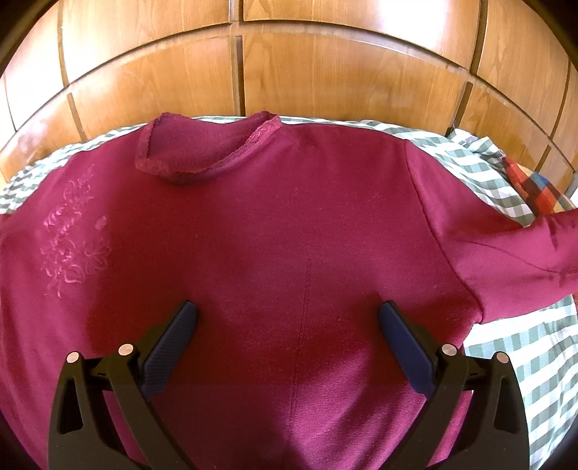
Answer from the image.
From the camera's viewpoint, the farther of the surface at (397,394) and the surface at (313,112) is the surface at (313,112).
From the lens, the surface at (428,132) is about 26.4 cm away.
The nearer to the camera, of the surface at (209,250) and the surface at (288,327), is the surface at (288,327).
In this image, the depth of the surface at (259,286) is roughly 10.6 cm.
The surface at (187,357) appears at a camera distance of 8.4 cm.
